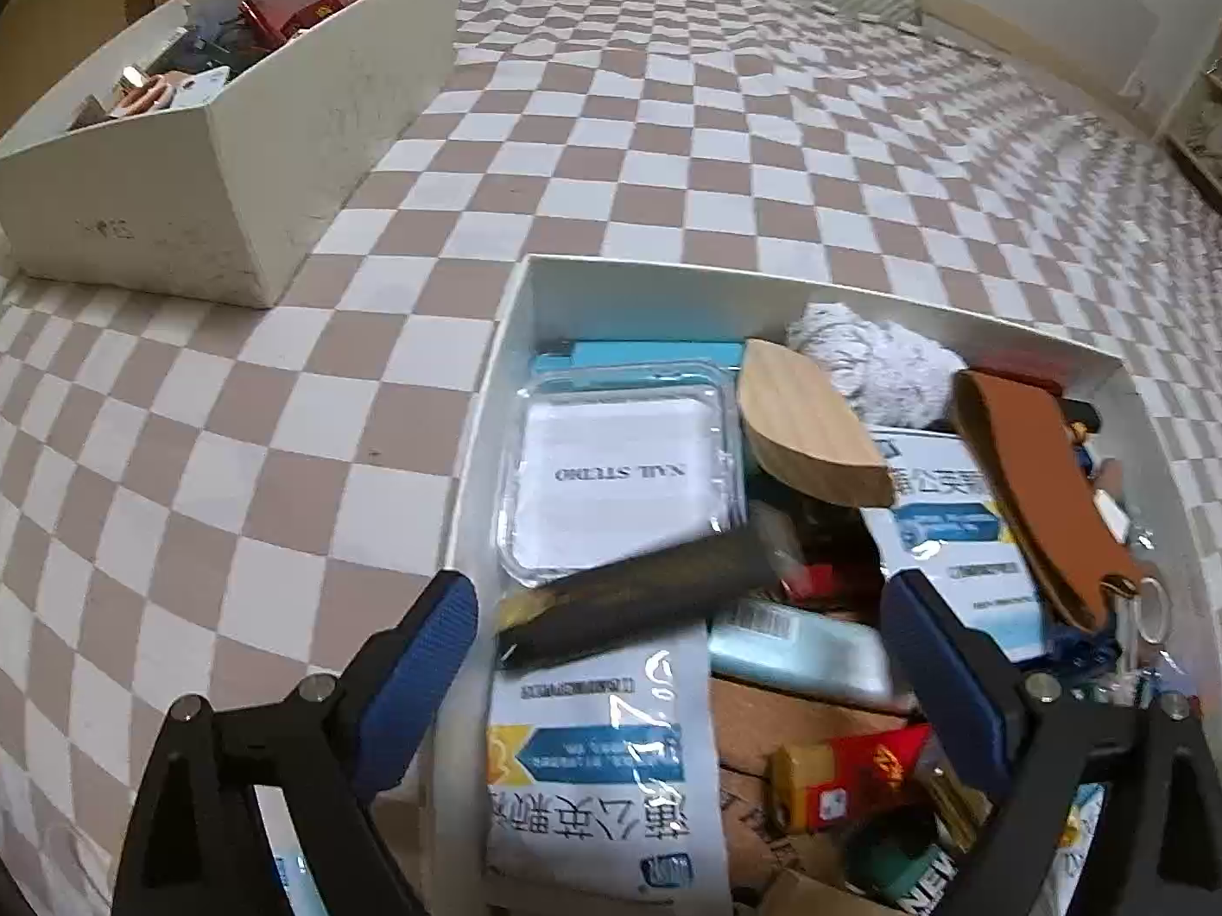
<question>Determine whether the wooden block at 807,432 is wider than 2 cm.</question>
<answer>Yep.</answer>
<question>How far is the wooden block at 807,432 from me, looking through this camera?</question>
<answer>14.6 cm.</answer>
